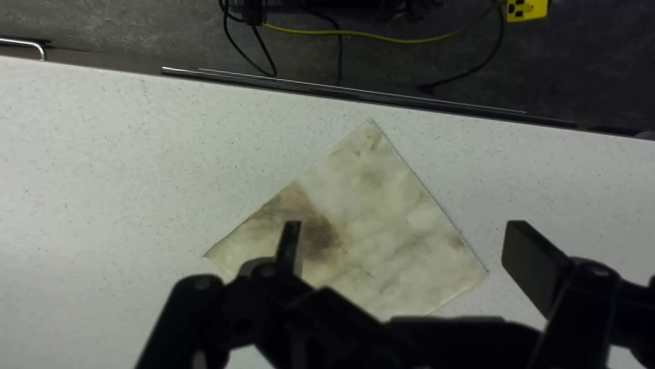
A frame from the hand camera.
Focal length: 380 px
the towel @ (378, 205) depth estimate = 50.1 centimetres
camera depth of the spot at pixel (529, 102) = 137.2 centimetres
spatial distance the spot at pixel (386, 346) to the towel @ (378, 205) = 42.8 centimetres
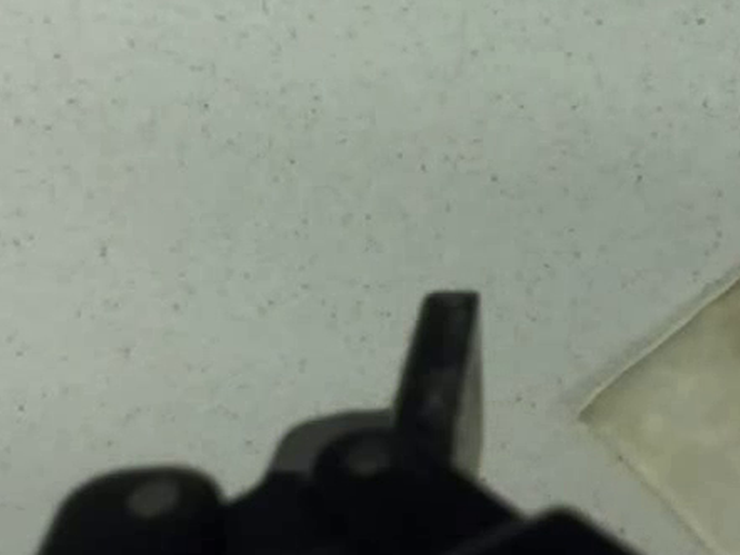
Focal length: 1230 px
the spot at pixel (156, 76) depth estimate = 45.5 centimetres
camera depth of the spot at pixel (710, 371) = 47.9 centimetres
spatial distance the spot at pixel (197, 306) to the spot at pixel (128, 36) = 10.7 centimetres
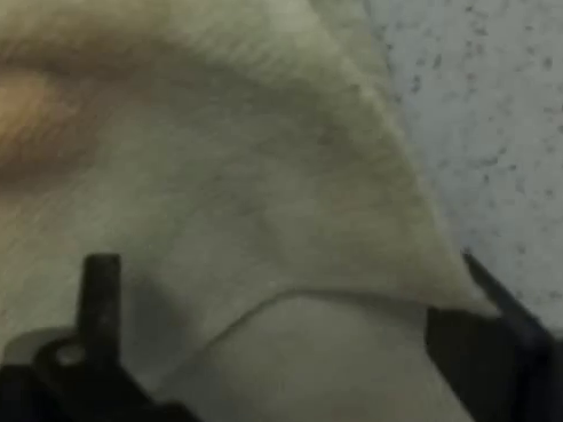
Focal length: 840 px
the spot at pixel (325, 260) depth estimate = 18.3 centimetres
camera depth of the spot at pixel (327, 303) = 18.9 centimetres
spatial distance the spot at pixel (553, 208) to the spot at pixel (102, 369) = 10.7 centimetres
